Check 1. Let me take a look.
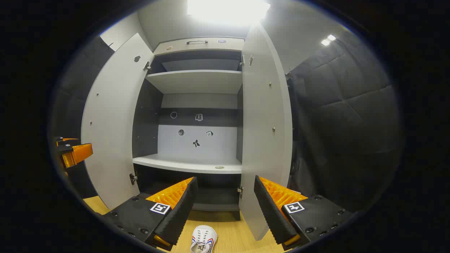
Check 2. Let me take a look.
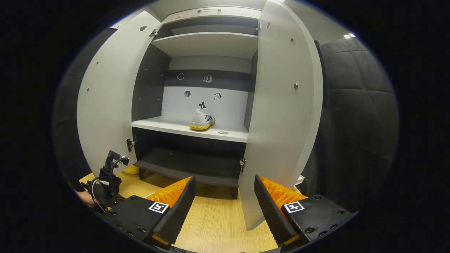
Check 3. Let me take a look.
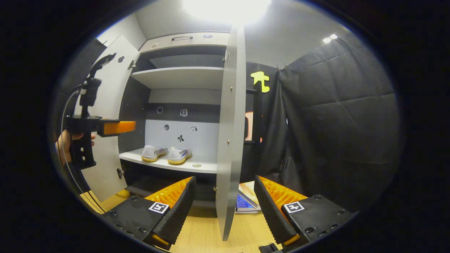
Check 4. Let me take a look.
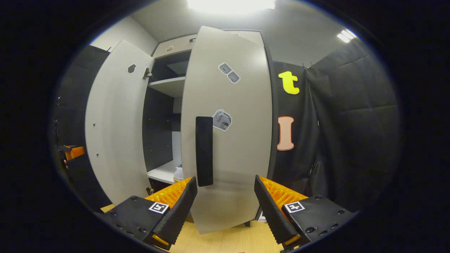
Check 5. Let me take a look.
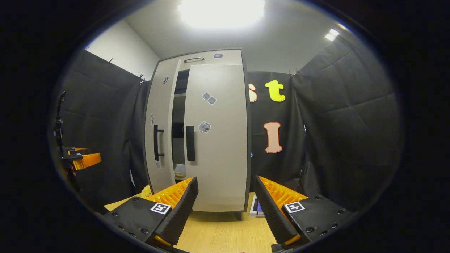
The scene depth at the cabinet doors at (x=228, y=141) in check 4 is 27.7 cm.
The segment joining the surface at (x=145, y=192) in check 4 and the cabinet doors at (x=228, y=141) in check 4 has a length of 45.3 cm.
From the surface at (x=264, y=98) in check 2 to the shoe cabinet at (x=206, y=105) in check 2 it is 40.6 cm.
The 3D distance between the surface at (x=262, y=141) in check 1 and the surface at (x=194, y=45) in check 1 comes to 61.0 cm.
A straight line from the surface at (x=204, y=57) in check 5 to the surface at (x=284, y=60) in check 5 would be 122.4 cm long.
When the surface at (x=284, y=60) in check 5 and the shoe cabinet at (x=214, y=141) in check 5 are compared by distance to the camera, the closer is the shoe cabinet at (x=214, y=141) in check 5.
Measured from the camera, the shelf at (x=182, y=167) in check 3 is 38.2 cm away.
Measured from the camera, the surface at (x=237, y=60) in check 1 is 54.4 cm away.
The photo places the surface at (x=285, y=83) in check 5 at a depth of 108.7 cm.
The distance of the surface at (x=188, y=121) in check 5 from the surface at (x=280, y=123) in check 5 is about 91.0 cm.
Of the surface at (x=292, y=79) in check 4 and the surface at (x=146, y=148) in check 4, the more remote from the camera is the surface at (x=292, y=79) in check 4.
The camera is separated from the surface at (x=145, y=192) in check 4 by 32.8 cm.
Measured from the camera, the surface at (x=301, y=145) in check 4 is 84.4 cm away.
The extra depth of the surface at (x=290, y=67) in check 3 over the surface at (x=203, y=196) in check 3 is 45.6 cm.
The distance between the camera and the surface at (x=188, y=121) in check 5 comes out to 39.3 cm.
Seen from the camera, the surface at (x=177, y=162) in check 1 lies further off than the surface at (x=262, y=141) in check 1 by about 21.8 cm.
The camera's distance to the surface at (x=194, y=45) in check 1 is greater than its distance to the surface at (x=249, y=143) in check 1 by 11.9 cm.
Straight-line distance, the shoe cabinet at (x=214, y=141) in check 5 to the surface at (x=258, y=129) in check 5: 70.5 cm.
